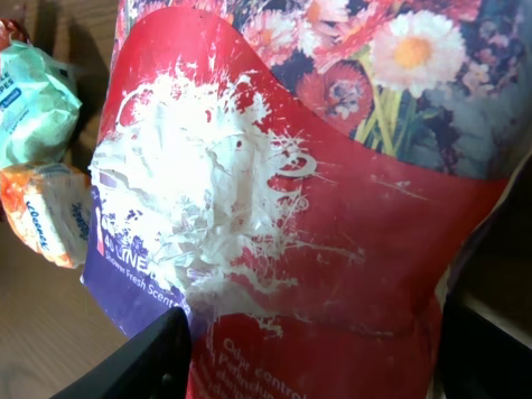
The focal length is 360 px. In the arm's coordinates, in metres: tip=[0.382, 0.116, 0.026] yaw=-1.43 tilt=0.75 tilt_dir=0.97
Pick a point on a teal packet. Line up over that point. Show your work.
Teal packet: at (18, 132)
Spot straight below the gripper: (299, 333)
Gap right in the picture ≈ -0.206 m
Gap up in the picture ≈ 0.081 m
Picture right, in the arm's axes = (cos(yaw), sin(yaw)) = (cos(-1.43), sin(-1.43)) = (0.140, -0.990)
Picture up, in the arm's axes = (-sin(yaw), cos(yaw)) = (0.990, 0.140)
Move = gap right × picture right + gap up × picture up = -0.206 × (0.140, -0.990) + 0.081 × (0.990, 0.140) = (0.051, 0.215) m
Target = tip + move = (0.382, 0.116) + (0.051, 0.215) = (0.433, 0.331) m
Distance to move = √(0.051² + 0.215²) = 0.221 m
Lined up before the move (within 0.02 m)? 0.221 ≥ 0.02, so no
